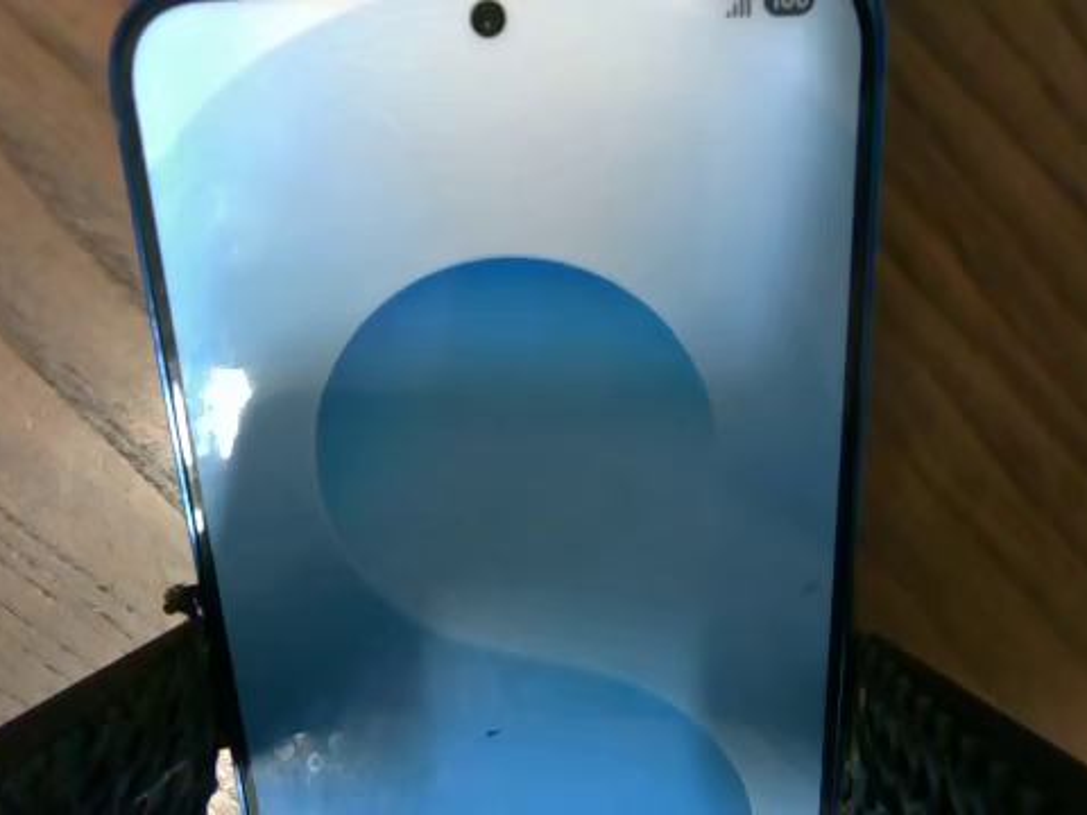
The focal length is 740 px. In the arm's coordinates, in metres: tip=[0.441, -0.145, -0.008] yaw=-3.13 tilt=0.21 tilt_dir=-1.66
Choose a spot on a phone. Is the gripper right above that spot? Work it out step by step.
Phone: at (506, 211)
Spot straight below the gripper: (526, 668)
Error right in the image ≈ -0.002 m
Error up in the image ≈ 0.057 m
Image right, in the arm's axes = (cos(yaw), sin(yaw)) = (cos(-3.13), sin(-3.13)) = (-1.000, -0.012)
Image up, in the arm's axes = (-sin(yaw), cos(yaw)) = (0.012, -1.000)
Move = error right · image right + error up · image up = -0.002 · (-1.000, -0.012) + 0.057 · (0.012, -1.000) = (0.003, -0.057) m
New position = tip + move = (0.441, -0.145) + (0.003, -0.057) = (0.444, -0.202) m
Distance to move = √(0.003² + (-0.057)²) = 0.057 m
Lined up (within 0.02 m)? 0.057 ≥ 0.02, so no
